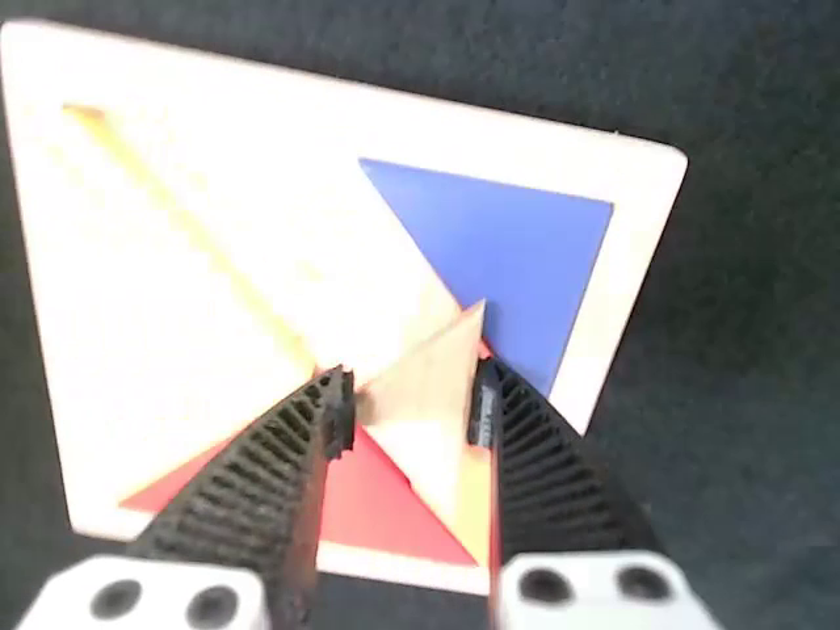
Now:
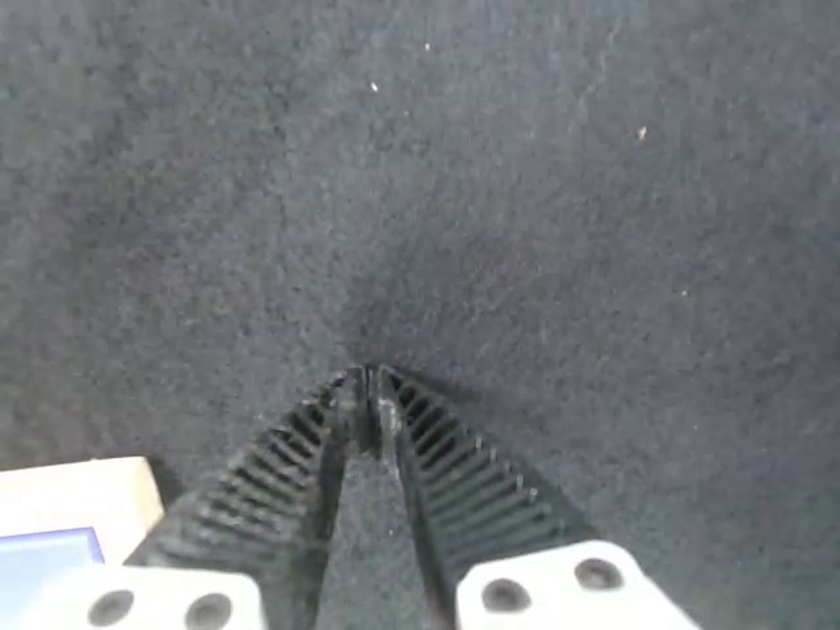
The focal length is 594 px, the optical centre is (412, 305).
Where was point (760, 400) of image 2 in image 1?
out of view
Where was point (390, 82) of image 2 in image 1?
out of view
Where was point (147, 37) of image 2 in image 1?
out of view
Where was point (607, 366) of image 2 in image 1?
out of view
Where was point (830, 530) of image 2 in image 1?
out of view
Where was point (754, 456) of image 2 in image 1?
out of view
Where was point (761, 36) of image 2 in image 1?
out of view
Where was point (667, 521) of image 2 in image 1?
out of view
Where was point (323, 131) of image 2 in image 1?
out of view
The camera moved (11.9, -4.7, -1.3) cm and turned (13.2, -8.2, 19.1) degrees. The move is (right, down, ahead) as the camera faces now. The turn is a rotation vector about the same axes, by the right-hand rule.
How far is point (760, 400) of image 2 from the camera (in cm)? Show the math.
Match in image 1: out of view, so can't triangulate
Estimated depth ≈ 11.9 cm
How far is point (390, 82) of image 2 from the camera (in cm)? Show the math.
Match in image 1: out of view, so can't triangulate
Estimated depth ≈ 10.8 cm
